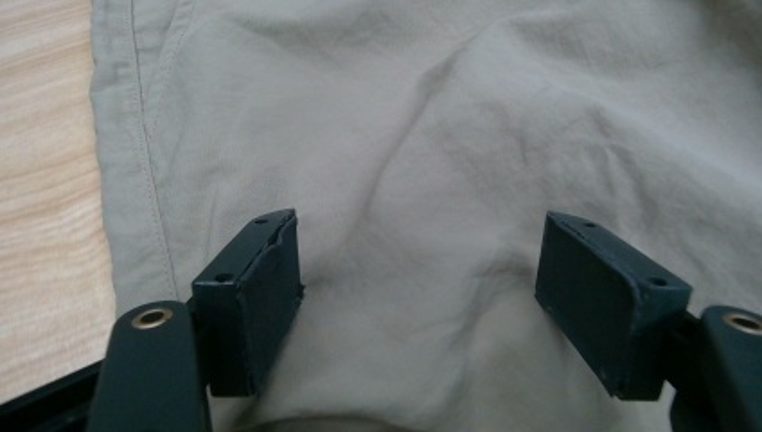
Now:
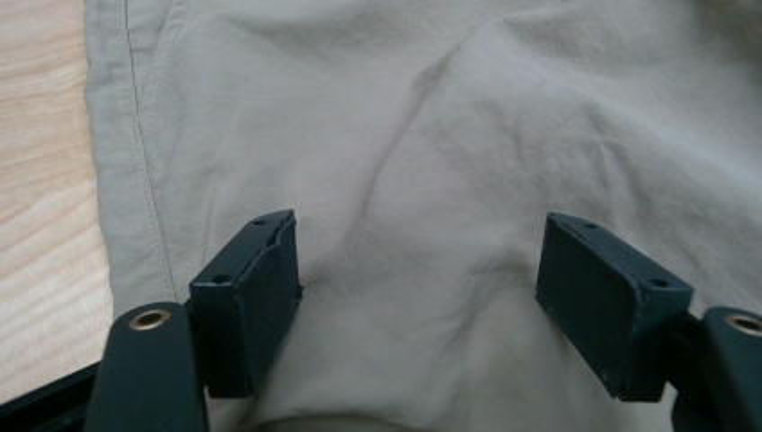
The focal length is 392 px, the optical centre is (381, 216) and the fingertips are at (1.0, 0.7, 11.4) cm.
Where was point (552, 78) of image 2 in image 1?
[715, 253]
